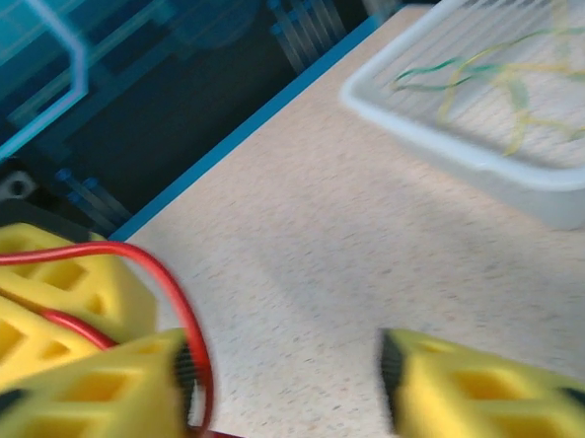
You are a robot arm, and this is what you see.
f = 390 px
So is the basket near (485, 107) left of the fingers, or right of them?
Right.
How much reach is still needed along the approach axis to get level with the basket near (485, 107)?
About 35.7 centimetres.
